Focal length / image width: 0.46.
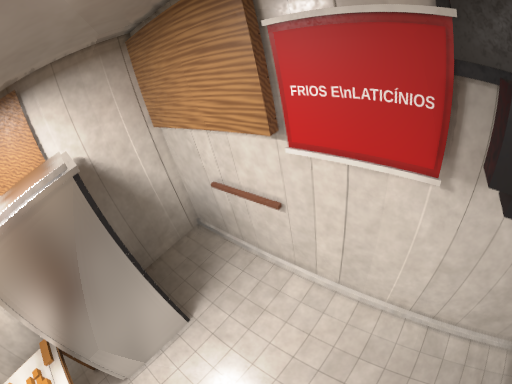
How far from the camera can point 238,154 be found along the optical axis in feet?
7.407

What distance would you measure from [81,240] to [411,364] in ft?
10.274

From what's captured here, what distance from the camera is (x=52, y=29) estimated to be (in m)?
0.905

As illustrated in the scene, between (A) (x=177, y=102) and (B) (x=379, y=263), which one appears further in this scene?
(A) (x=177, y=102)

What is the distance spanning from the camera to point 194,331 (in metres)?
2.345

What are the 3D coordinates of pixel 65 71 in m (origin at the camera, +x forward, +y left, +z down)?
(1.758, 2.153, -1.362)

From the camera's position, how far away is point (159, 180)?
3.191 m

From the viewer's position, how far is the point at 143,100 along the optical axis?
2.671 m

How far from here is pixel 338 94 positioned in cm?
118.7

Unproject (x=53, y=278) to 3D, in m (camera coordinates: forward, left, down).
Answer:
(1.195, 1.519, 0.649)

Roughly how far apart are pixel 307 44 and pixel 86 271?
220.2cm

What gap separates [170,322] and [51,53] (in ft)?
10.228

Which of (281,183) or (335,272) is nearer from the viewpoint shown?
(281,183)

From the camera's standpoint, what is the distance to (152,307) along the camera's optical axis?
6.570 ft

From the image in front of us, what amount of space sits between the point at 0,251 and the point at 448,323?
12.977 feet

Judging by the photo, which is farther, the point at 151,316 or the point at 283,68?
the point at 151,316

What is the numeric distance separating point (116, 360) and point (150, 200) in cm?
220.3

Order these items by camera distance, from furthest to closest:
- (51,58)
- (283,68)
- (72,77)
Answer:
(72,77) > (51,58) > (283,68)

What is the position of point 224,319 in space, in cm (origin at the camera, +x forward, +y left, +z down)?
(243.4, 36.9, 149.3)

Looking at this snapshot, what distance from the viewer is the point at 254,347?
2.094 metres

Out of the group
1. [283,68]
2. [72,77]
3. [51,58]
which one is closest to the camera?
[283,68]

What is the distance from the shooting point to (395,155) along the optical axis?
3.815 feet

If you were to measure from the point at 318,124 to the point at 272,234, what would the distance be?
5.336ft
